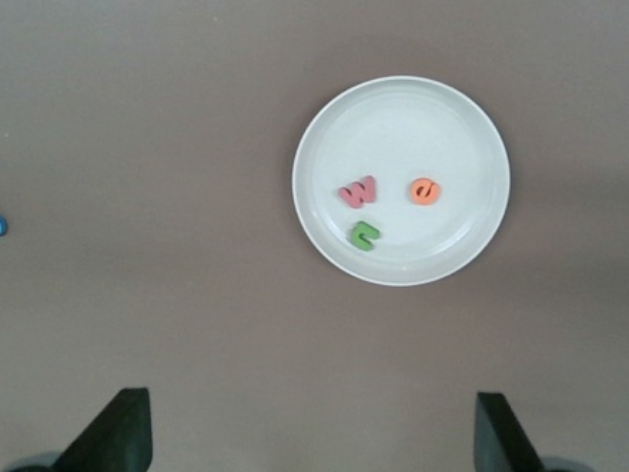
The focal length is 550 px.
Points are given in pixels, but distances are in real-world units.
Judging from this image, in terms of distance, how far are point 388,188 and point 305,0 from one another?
0.613ft

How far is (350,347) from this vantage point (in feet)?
1.935

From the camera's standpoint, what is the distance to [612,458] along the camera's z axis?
0.596 m

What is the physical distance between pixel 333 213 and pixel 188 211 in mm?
145

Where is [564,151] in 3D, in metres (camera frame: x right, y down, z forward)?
(0.232, -0.078, 0.494)

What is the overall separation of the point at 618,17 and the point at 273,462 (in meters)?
0.583

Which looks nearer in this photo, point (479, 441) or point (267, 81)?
point (479, 441)

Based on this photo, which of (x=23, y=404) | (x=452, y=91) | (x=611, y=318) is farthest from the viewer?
(x=23, y=404)

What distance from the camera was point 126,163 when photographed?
0.551 metres

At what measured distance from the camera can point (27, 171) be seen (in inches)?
22.32

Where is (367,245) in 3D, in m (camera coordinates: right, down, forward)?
(0.052, 0.009, 0.540)

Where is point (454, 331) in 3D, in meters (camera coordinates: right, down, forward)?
(0.145, 0.099, 0.569)

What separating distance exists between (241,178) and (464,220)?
8.61 inches

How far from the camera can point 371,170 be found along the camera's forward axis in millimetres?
519

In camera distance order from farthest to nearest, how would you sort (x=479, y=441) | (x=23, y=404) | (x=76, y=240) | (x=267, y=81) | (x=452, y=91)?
(x=23, y=404) → (x=76, y=240) → (x=267, y=81) → (x=452, y=91) → (x=479, y=441)

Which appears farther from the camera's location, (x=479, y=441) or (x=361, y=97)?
(x=361, y=97)

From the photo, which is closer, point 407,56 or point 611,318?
point 407,56

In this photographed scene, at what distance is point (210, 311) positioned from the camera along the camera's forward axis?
1.956ft

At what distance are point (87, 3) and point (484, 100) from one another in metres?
0.372

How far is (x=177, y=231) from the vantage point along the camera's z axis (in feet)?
1.869

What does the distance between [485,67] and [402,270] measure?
205 millimetres

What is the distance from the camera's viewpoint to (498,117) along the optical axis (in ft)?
1.612

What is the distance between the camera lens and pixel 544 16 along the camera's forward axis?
18.01 inches
